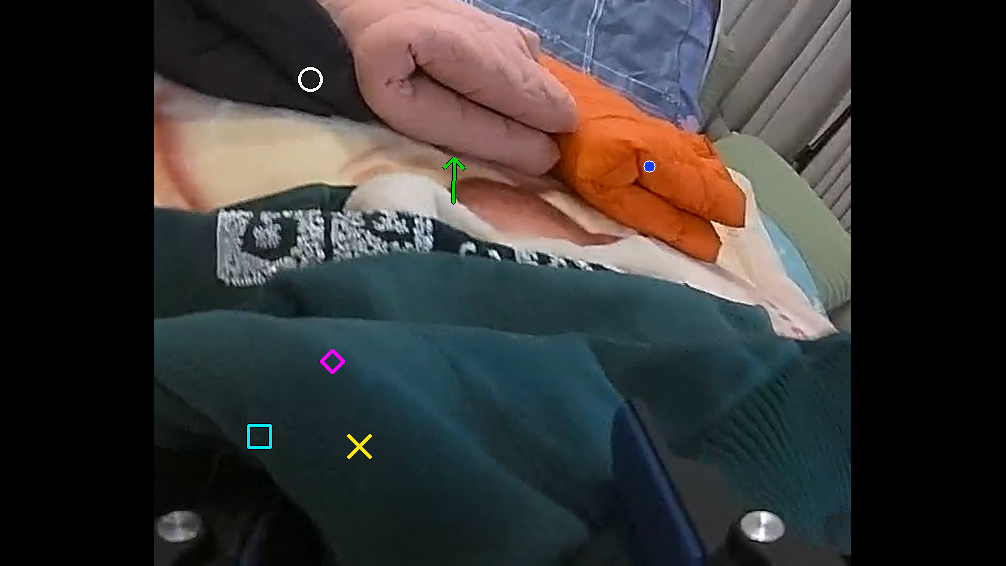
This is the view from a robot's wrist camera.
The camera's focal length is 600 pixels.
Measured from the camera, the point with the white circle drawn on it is 39.3 cm away.
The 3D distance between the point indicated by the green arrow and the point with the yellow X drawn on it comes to 41.3 cm.
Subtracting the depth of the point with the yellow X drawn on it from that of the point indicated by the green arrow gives 39.2 cm.
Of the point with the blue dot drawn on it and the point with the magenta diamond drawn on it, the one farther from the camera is the point with the blue dot drawn on it.
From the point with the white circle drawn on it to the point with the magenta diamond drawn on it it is 35.4 cm.
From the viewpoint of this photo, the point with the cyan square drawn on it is 8.8 cm away.
